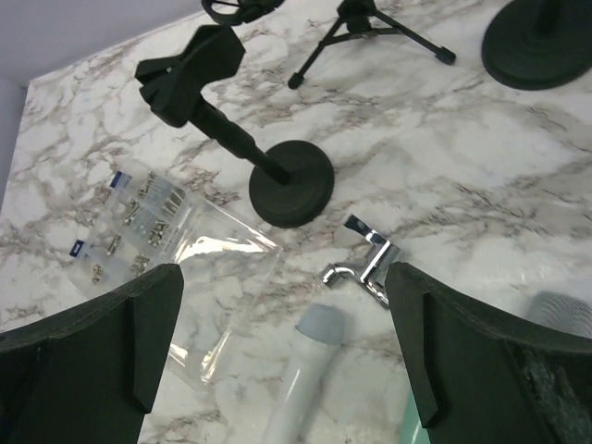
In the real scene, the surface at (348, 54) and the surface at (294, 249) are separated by 25.8cm, point to point.
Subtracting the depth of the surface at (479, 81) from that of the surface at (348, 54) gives 7.5cm.
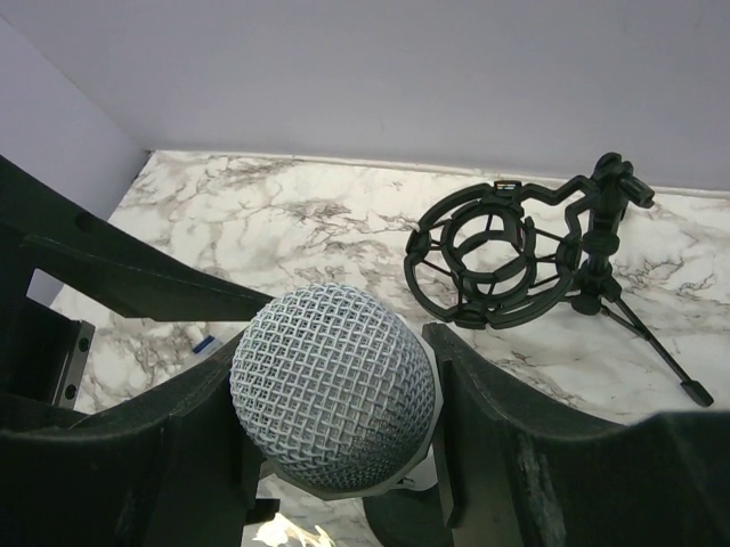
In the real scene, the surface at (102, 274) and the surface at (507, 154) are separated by 44.3cm, point to point.
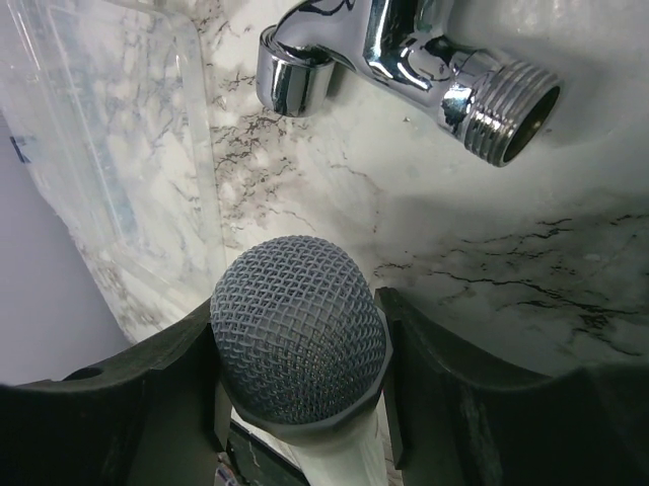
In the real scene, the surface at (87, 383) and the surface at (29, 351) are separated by 75.9cm, point to point.
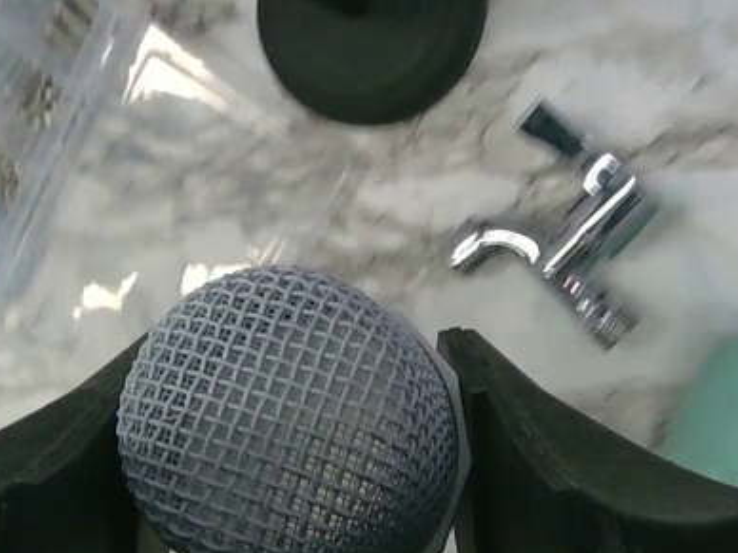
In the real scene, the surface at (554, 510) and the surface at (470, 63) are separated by 28.0cm, point to point.
